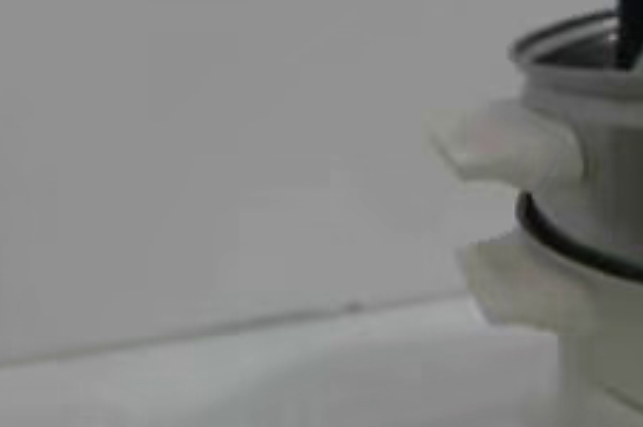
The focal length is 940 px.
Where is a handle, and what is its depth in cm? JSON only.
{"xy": [502, 143], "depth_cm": 35.2}
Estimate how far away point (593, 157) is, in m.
0.33
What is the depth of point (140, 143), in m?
0.70
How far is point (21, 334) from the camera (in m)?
0.74
